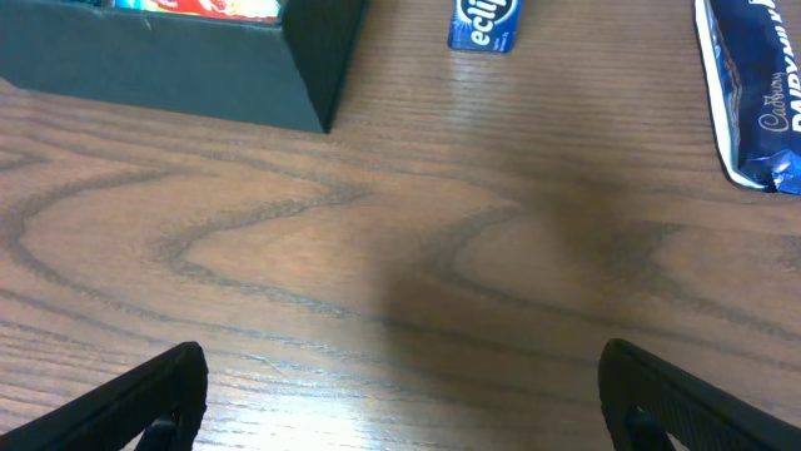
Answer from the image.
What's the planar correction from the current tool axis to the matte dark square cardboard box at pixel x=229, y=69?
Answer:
Left: 8.0 centimeters and up: 5.8 centimeters.
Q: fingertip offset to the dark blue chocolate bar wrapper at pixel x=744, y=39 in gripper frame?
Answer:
Right: 18.3 centimeters, up: 7.1 centimeters and forward: 16.5 centimeters.
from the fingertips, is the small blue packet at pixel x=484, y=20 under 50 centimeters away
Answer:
Yes.
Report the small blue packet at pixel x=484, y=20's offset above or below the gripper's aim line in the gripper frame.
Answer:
Up: 8.1 centimeters.
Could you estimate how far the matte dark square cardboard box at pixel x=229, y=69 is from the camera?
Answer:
Approx. 19.1 centimeters.
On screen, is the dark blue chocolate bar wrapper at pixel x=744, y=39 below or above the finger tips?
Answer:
Above.
